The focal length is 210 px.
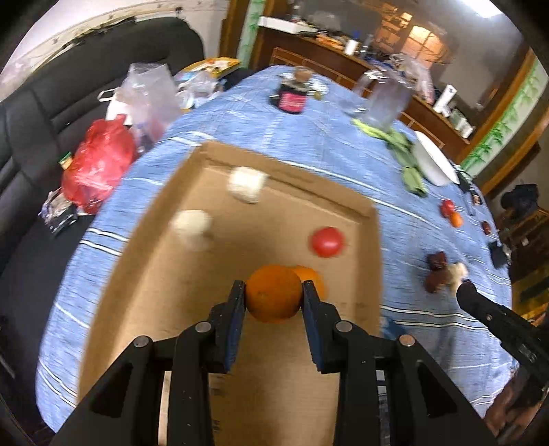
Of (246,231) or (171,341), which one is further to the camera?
(246,231)

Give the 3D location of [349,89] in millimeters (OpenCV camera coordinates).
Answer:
(343, -614, 782)

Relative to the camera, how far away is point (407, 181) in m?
0.330

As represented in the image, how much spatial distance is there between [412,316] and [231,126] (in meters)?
0.328

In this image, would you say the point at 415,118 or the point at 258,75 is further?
the point at 415,118

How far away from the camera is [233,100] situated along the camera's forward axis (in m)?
0.307

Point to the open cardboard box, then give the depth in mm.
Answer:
(144, 275), 149 mm

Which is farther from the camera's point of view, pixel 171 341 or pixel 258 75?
pixel 258 75

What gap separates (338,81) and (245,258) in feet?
3.186

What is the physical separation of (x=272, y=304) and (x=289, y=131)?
0.808 feet

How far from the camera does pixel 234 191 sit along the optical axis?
0.649 ft

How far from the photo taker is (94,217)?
44.4 cm

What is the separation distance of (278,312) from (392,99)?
44.0cm

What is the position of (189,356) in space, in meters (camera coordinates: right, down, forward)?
(-0.030, 0.046, 0.058)

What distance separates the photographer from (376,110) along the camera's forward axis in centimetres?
36.2

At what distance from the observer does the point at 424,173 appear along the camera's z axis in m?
0.359

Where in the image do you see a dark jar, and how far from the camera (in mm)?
(292,98), 319 mm

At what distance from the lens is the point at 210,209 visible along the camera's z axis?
0.200m

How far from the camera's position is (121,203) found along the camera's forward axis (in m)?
0.170

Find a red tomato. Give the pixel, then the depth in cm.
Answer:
[327,241], 18.7 cm
